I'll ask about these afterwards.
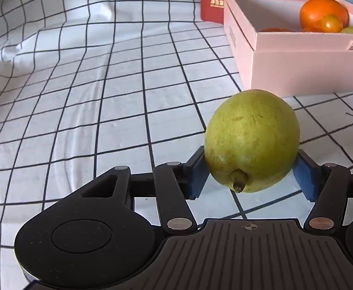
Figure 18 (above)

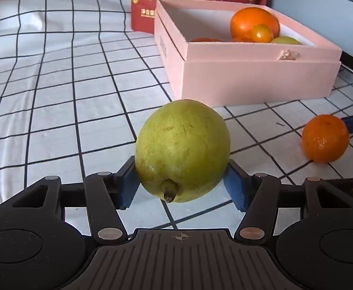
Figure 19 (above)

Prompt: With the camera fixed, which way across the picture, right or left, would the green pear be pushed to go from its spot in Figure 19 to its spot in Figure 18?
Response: Right.

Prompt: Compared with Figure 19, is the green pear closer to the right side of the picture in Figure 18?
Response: Yes.

